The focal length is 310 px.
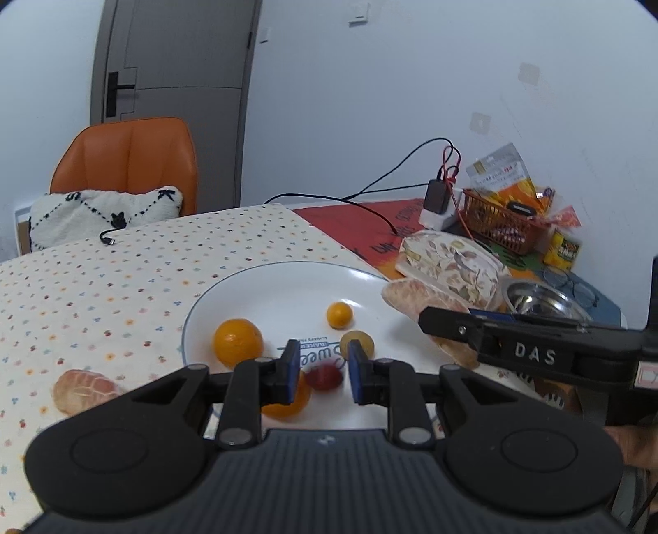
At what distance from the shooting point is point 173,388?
0.271 ft

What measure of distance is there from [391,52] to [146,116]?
1209mm

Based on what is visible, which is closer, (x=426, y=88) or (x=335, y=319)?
(x=335, y=319)

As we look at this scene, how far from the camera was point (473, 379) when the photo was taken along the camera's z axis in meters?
0.084

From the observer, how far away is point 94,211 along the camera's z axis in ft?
1.984

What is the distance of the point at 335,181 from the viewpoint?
1.144 metres

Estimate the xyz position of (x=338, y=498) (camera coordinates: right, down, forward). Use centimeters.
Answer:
(0.2, 3.9, 4.3)

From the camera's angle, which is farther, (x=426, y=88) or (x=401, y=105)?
(x=401, y=105)

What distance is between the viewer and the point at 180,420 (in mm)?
63

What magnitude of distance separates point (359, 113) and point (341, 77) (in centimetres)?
18.1

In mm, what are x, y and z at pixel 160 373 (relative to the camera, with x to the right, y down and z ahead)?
(-131, 78, 207)

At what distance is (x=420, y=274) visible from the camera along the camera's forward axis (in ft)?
1.234

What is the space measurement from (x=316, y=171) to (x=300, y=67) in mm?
506

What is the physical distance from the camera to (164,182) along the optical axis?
73.5 centimetres

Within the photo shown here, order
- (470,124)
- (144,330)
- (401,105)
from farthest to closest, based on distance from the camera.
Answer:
(401,105) > (470,124) > (144,330)

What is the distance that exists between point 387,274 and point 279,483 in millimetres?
369

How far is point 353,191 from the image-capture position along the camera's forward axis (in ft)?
3.557

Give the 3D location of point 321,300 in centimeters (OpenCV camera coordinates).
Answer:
(-0.5, 2.5, 29.9)

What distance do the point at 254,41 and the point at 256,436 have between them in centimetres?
189.5

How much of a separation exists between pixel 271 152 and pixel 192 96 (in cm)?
55.9

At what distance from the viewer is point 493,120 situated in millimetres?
630

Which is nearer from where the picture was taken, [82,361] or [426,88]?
[82,361]

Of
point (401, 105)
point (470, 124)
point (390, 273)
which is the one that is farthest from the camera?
point (401, 105)
